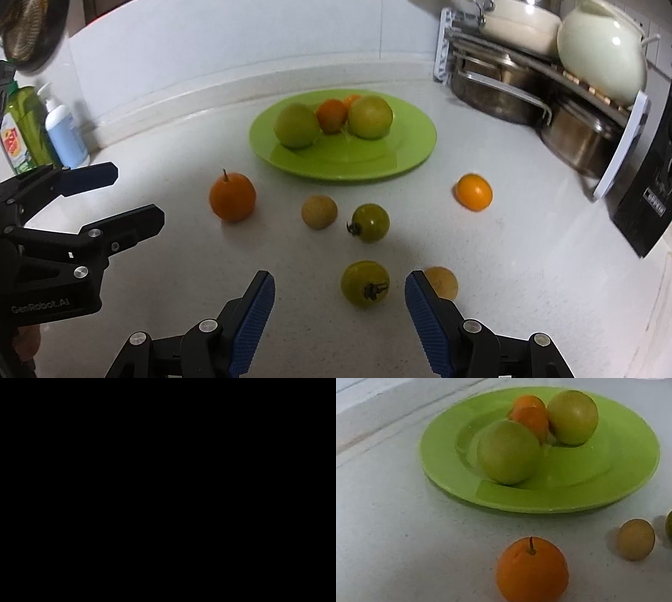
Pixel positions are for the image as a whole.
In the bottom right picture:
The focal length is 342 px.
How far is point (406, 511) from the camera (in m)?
0.268
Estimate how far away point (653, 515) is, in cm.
24.0
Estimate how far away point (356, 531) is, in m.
0.256
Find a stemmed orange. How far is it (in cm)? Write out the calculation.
Location: (532, 573)
Opposite edges: (502, 553), (561, 595)
Span in the image = sqrt((561 - 502)^2 + (595 - 553)^2) = 72 px
Physical span: about 4.0 cm
Distance from the camera = focal length * physical span / span in the image = 342 * 4.0 / 72 = 19.0 cm
